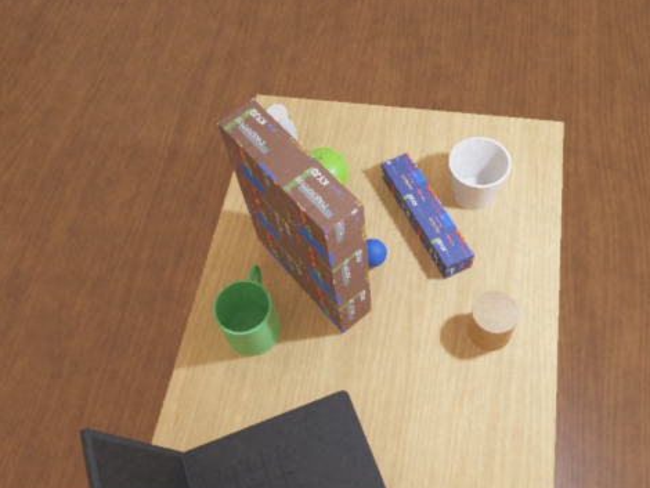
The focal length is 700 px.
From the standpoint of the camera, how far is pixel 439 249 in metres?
0.976

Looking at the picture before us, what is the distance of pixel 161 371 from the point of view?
1654mm

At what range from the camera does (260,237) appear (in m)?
1.024

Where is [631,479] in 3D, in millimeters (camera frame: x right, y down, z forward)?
(618, 473, 1463)

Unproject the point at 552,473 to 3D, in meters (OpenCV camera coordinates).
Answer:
(0.273, 0.275, 0.868)

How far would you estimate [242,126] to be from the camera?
2.608ft

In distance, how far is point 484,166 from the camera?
1044mm

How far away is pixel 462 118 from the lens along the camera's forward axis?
1.127 m

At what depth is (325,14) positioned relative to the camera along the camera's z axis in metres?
2.153

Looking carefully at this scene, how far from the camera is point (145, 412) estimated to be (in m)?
1.611

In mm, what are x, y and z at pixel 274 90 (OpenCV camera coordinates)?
(-147, -448, 2026)

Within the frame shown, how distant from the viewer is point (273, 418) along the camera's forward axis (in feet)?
3.003

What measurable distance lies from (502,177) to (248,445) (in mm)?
491
